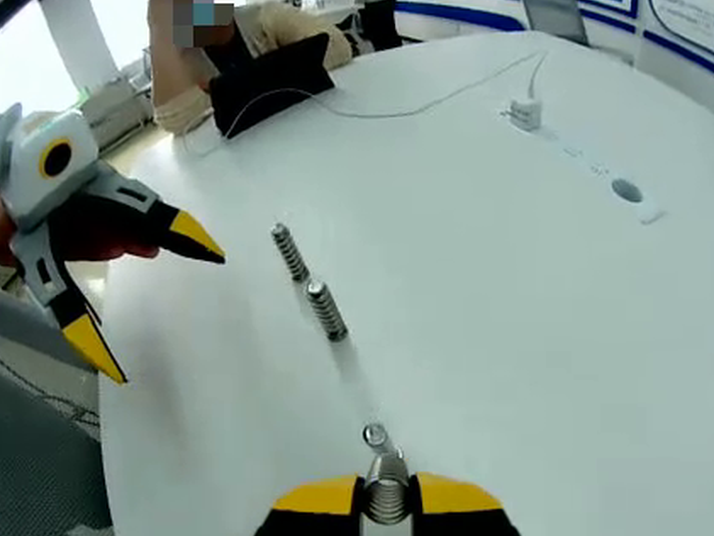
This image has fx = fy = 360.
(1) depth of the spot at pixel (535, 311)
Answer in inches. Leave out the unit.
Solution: 9.4
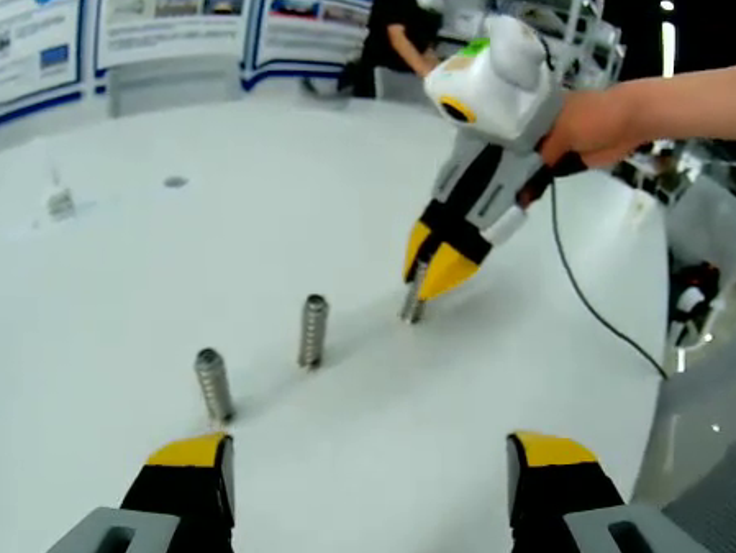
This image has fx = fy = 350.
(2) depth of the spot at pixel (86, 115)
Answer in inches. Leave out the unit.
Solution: 51.2
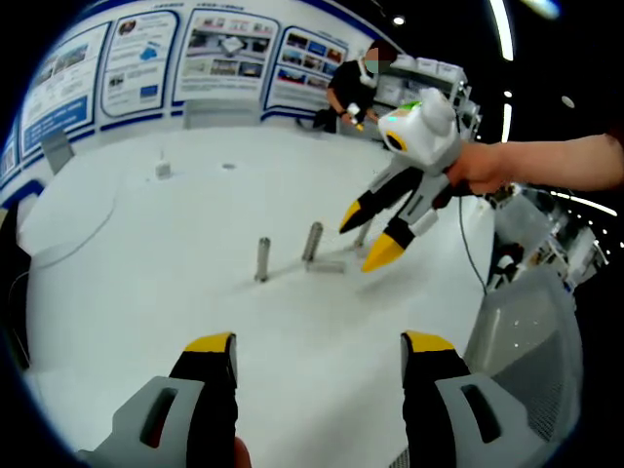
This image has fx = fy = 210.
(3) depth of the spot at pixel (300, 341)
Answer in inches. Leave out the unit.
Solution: 7.2
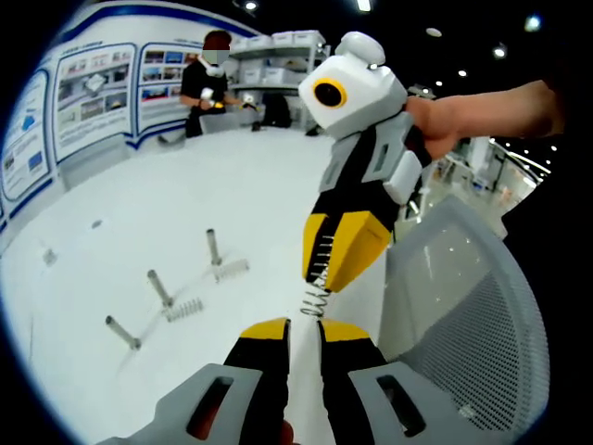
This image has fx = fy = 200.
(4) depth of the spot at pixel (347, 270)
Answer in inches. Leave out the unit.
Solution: 4.1
